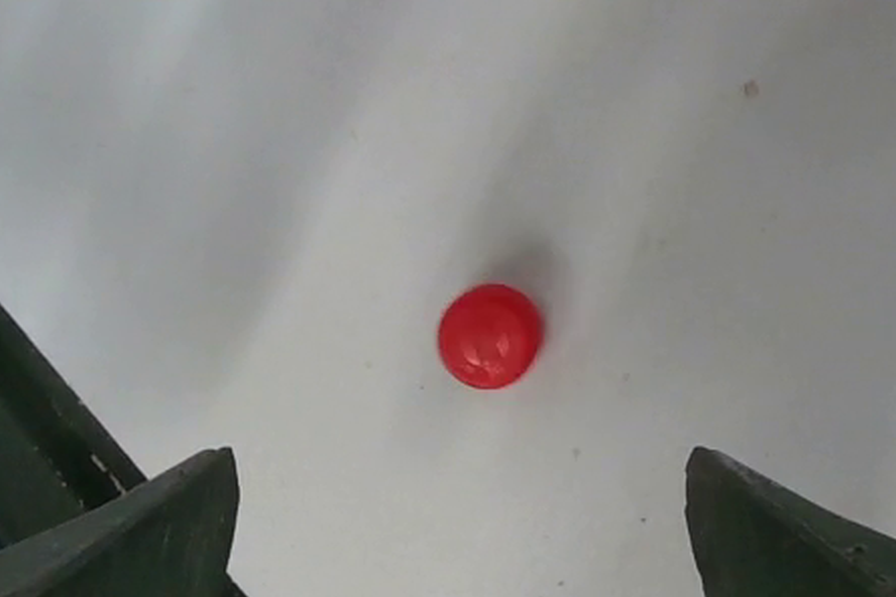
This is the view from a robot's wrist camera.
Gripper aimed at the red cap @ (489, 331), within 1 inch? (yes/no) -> No.
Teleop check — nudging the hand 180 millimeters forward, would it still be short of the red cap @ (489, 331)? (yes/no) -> No.
